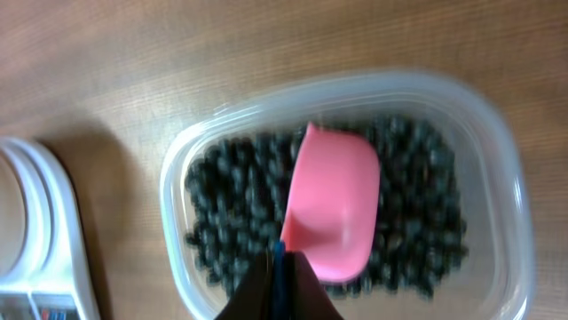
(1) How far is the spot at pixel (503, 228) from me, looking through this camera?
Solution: I'd say 16.3 cm.
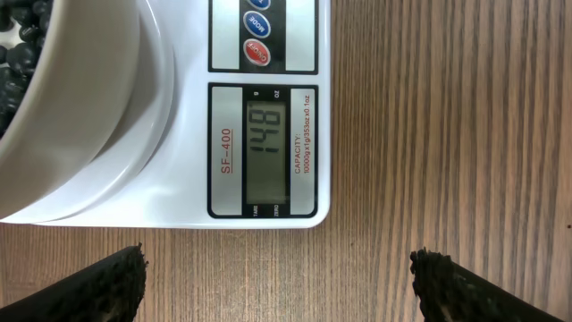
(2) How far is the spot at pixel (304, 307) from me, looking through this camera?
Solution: I'd say 16.7 cm.
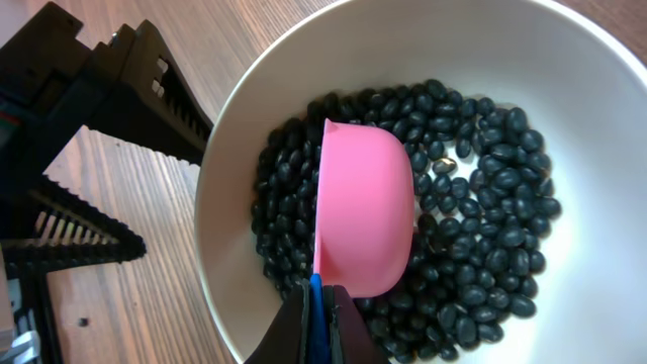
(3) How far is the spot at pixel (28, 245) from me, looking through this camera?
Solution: I'd say 16.8 cm.
